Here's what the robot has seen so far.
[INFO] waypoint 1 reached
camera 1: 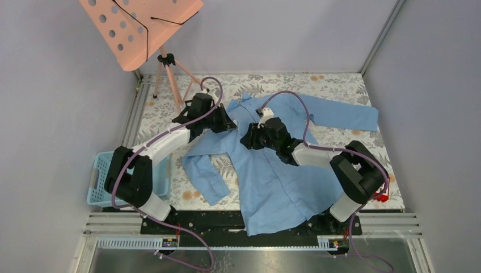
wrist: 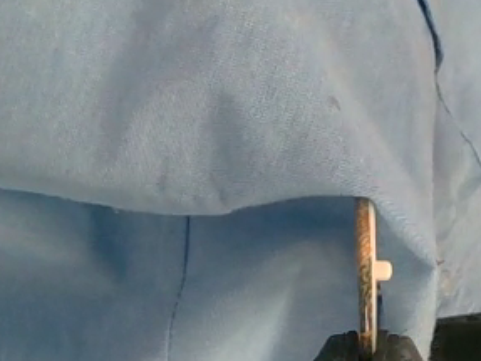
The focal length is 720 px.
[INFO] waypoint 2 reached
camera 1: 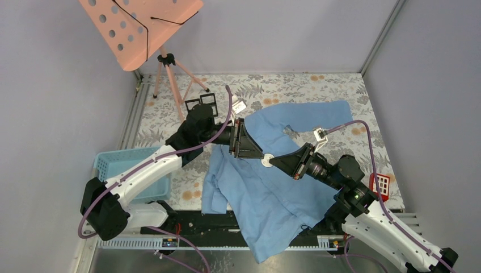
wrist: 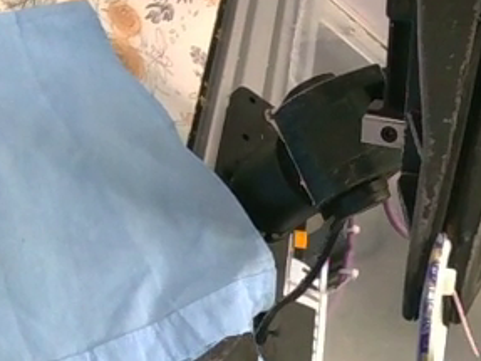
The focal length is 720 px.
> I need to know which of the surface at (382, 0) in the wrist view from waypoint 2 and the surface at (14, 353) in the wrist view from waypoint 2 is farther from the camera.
The surface at (382, 0) in the wrist view from waypoint 2 lies farther out.
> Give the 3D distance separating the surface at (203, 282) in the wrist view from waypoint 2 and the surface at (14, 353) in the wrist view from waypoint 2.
Just about 12.4 cm.
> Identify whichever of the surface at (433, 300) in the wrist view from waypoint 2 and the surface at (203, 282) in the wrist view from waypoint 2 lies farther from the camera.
The more distant is the surface at (203, 282) in the wrist view from waypoint 2.
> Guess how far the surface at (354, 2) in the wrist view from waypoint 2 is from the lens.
Around 79.8 cm.
